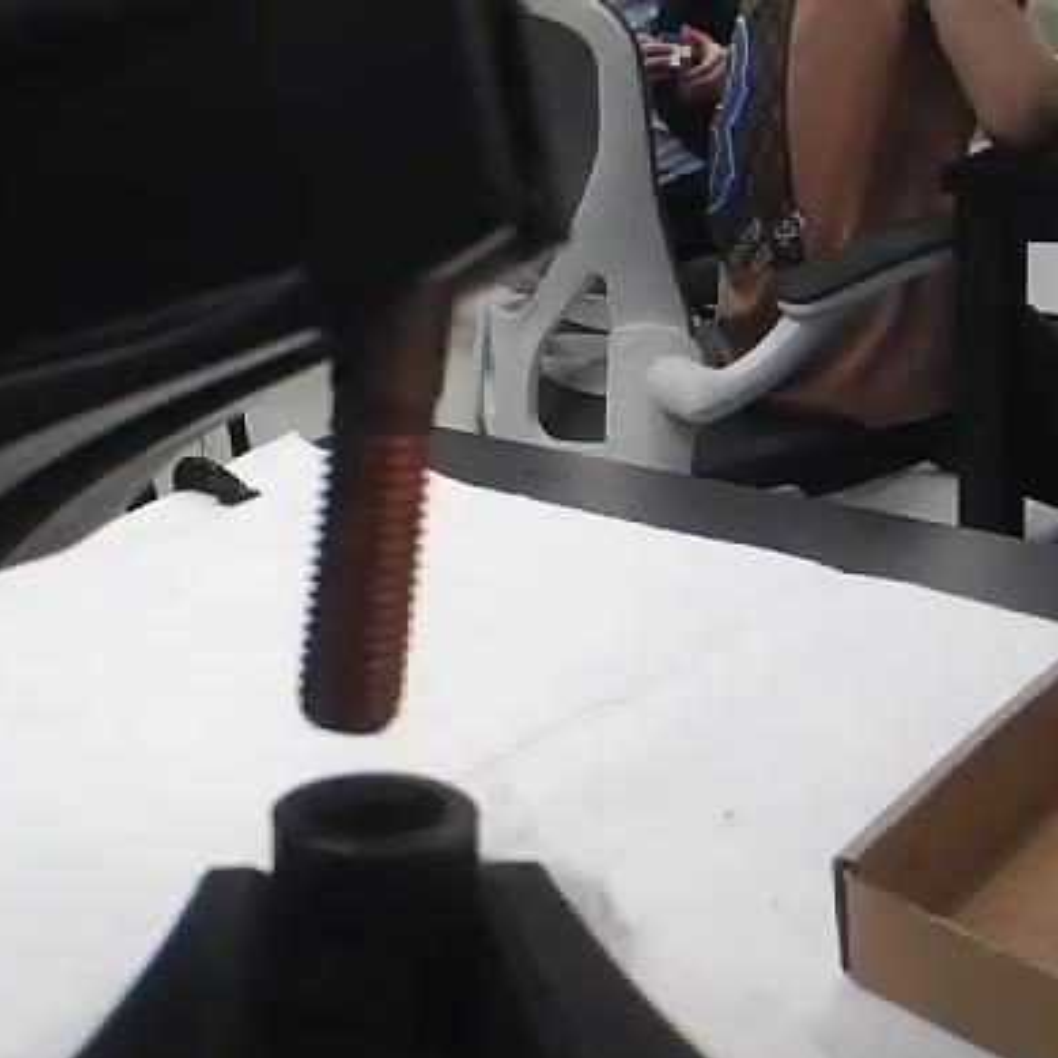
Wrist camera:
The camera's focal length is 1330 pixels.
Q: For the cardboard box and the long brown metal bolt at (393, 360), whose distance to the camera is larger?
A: cardboard box
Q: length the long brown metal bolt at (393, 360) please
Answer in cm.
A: 3.5
